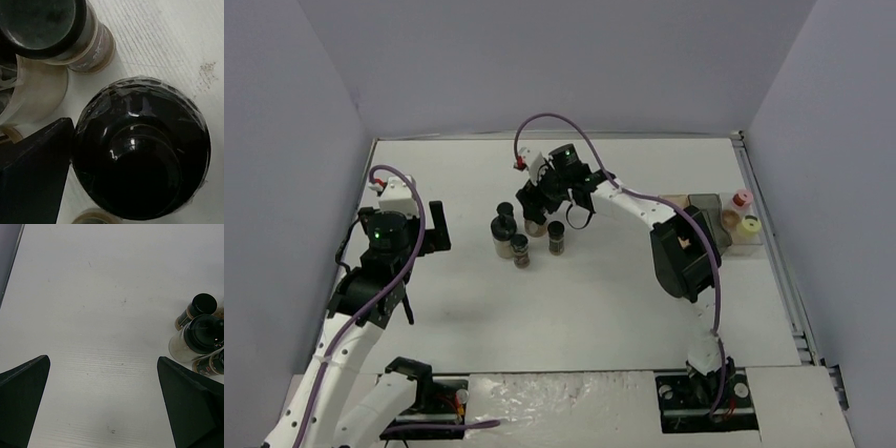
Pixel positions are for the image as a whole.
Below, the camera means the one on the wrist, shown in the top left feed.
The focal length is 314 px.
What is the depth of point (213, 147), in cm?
23.0
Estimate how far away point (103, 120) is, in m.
0.120
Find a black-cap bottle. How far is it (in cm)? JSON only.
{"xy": [143, 157], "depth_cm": 9.4}
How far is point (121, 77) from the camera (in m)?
0.233
